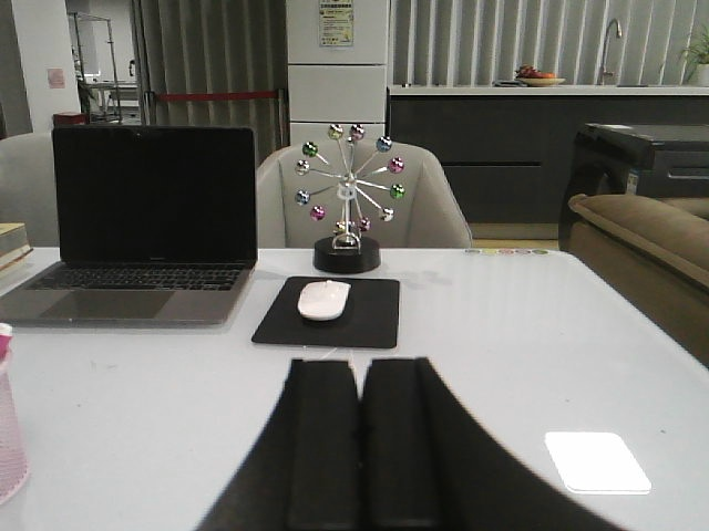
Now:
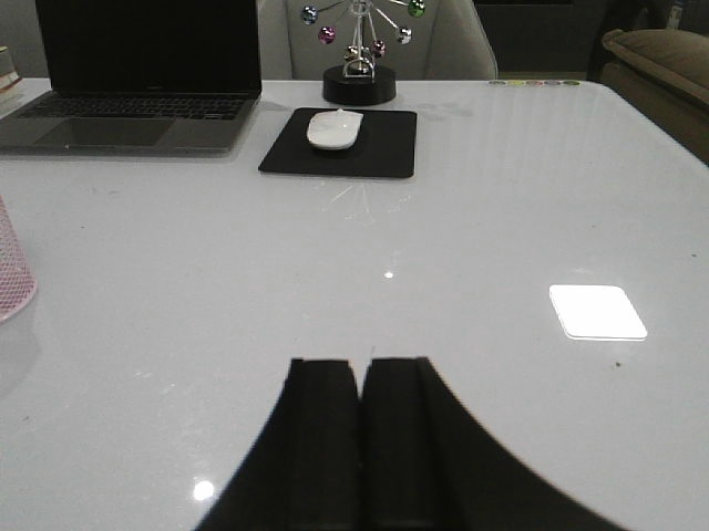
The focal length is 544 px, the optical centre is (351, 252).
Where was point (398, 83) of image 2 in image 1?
[382, 251]
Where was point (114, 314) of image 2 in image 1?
[104, 502]
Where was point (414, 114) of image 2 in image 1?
[397, 282]
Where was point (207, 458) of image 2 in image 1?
out of view
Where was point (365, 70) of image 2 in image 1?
[351, 242]
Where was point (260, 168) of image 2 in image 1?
[253, 339]
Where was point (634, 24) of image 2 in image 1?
[596, 189]
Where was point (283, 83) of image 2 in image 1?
[277, 251]
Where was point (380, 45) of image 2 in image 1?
[365, 221]
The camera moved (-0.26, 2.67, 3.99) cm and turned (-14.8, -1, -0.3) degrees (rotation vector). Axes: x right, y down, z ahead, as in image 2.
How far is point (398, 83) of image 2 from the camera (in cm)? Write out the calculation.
Same point in image 1: (382, 251)
Lens distortion: small
With the camera's turn undone = (382, 251) rotated by (14.8, 1, 0.3) degrees = (393, 107)
Parallax in y = 107 - 83 = 24 px
Pixels from centre = 107 - 252 = -145 px
Depth = (focal length * move down - pixels from centre * move ahead) / parallax = (544 * 2.67 - (-145) * 3.99) / 24 = (1452.48 - (-578.55)) / 24 = 2031.03 / 24 = 84.6 cm
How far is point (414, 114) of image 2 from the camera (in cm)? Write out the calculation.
Same point in image 1: (397, 282)
Lens distortion: small
With the camera's turn undone = (397, 282) rotated by (14.8, 1, 0.3) degrees = (408, 140)
Parallax in y = 140 - 114 = 26 px
Pixels from centre = 140 - 252 = -112 px
Depth = (focal length * move down - pixels from centre * move ahead) / parallax = (544 * 2.67 - (-112) * 3.99) / 26 = (1452.48 - (-446.88)) / 26 = 1899.36 / 26 = 73.1 cm
